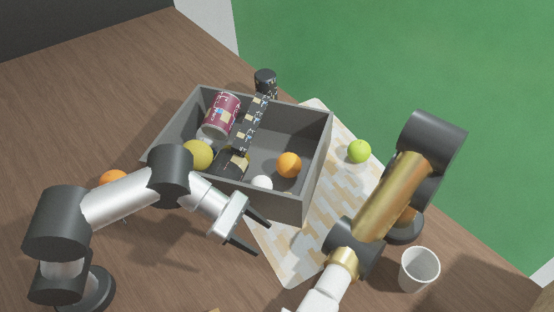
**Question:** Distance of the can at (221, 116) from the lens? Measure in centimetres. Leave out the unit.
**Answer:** 92.9

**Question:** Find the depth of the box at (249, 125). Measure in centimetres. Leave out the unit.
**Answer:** 91.1

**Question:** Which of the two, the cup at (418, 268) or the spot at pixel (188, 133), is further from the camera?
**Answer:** spot at pixel (188, 133)

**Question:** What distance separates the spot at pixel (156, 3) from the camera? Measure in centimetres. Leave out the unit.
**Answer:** 158.0

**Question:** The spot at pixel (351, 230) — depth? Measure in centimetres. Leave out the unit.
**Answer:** 73.9

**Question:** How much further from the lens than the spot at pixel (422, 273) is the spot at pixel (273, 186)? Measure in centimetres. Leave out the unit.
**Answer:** 19.5

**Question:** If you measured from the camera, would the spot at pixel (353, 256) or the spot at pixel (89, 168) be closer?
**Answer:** spot at pixel (353, 256)

